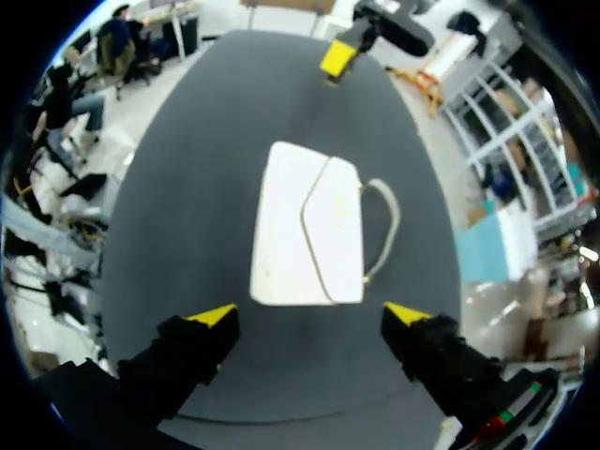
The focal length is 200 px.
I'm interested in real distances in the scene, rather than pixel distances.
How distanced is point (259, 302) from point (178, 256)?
0.127 meters

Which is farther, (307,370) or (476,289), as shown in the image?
(476,289)

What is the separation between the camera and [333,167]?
263mm

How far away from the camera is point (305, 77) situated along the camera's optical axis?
0.412 metres

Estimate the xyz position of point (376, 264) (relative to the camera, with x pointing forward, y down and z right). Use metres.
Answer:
(0.307, 0.050, 0.107)

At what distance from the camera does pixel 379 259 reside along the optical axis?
12.25 inches

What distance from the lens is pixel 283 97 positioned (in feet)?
1.189

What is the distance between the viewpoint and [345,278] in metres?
0.225

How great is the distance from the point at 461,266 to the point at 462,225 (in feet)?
1.439

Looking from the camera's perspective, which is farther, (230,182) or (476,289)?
(476,289)

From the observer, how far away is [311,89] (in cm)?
39.8

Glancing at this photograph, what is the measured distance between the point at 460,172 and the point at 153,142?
279.3 cm

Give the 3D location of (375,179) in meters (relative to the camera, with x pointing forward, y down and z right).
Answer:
(0.357, -0.103, 0.125)

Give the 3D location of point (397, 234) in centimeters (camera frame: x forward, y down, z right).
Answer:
(33.6, 0.2, 15.7)

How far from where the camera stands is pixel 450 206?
158.4cm

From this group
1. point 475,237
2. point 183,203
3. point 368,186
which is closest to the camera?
point 183,203

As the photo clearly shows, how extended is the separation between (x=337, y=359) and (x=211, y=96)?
54.5 cm

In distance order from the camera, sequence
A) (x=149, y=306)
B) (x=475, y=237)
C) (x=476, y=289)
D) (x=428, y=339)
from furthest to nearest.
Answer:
(x=476, y=289), (x=475, y=237), (x=149, y=306), (x=428, y=339)

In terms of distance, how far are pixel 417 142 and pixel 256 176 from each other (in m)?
0.444

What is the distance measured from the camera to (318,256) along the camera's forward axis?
0.721ft

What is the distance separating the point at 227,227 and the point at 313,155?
0.154 metres

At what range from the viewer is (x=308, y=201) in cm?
23.4

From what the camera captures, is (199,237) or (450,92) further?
(450,92)
